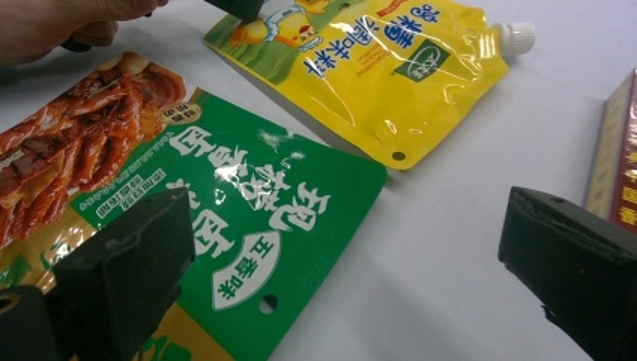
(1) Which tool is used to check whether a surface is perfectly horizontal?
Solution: A spirit level.
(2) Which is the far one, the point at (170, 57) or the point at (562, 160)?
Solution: the point at (170, 57)
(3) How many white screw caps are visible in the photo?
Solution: There is one white screw cap visible.
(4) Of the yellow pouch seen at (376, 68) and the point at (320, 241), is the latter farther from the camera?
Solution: no
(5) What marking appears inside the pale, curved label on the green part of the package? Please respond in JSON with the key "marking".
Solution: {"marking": "the Chinese characters 五香味"}
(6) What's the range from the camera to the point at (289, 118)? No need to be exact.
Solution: about 21 cm
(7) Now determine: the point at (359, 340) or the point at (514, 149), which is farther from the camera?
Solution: the point at (514, 149)
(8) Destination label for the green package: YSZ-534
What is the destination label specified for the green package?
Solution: The destination label for the green package is YSZ-534.
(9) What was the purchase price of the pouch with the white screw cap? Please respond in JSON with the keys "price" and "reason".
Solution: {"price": null, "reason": "The purchase price cannot be determined from the photo."}
